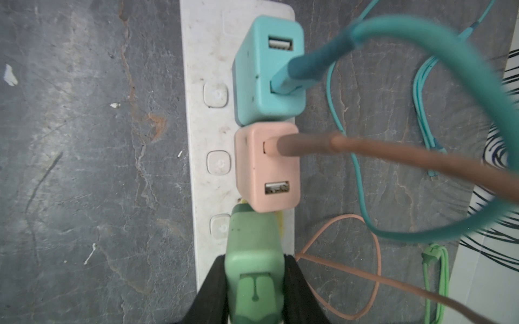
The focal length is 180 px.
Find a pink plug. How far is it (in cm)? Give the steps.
Pixel: (267, 176)
Endpoints: (266, 122), (269, 211)
Size in the image = √((269 - 266)² + (211 - 122)²) = 89 px
Physical size ≈ 3.9 cm
Depth = focal length · physical size / size in the image = 180 · 3.9 / 89 = 7.9 cm
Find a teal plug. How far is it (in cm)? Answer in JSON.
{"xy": [272, 43], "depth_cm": 8.1}
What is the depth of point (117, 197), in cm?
13.3
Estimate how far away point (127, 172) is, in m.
0.134
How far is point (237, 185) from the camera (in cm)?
11.9
